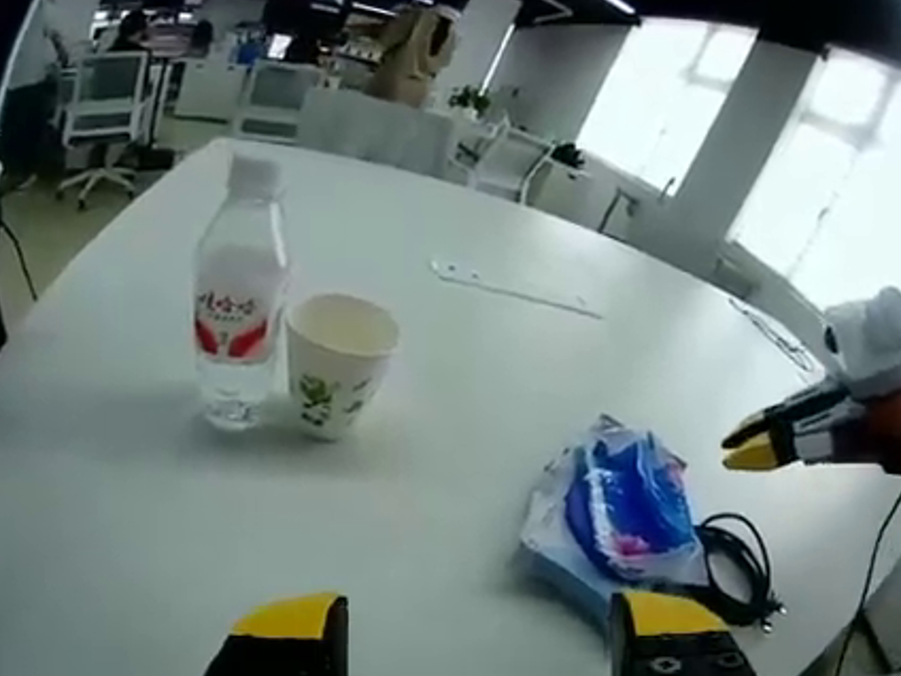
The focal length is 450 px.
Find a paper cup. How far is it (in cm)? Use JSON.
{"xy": [336, 362], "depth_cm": 25.0}
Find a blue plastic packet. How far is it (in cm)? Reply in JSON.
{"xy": [619, 511], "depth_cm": 32.5}
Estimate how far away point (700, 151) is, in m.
2.768
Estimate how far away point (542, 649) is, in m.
0.236
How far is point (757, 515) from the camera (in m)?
0.437
